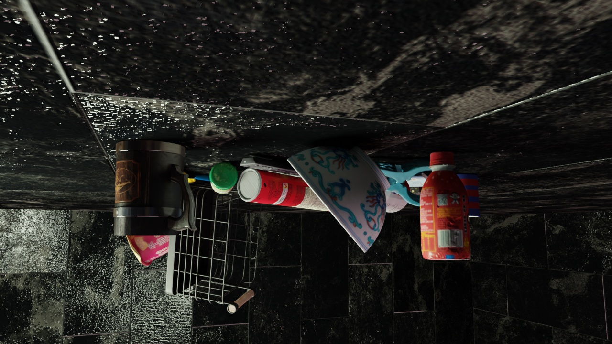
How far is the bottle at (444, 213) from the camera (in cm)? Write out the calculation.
Edges: (445, 152), (444, 260)
Real size: about 13.9 cm
Apparent size = sqrt((445 - 444)^2 + (260 - 152)^2) = 108 px
Focal length: about 440 px
Distance = focal length * real size / apparent size = 440 * 13.9 / 108 = 56.6 cm
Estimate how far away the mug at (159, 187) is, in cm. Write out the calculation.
Edges: (153, 140), (153, 235)
Real size: about 11.3 cm
Apparent size = 235 - 140 = 95 px
Distance = focal length * real size / apparent size = 440 * 11.3 / 95 = 52.3 cm
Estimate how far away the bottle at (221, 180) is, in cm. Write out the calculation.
Edges: (223, 162), (223, 194)
Real size: about 5.1 cm
Apparent size = 194 - 162 = 32 px
Distance = focal length * real size / apparent size = 440 * 5.1 / 32 = 70.1 cm
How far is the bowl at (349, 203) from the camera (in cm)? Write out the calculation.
Edges: (291, 156), (369, 249)
Real size: about 14.5 cm
Apparent size = sqrt((369 - 291)^2 + (249 - 156)^2) = 121 px
Distance = focal length * real size / apparent size = 440 * 14.5 / 121 = 52.7 cm
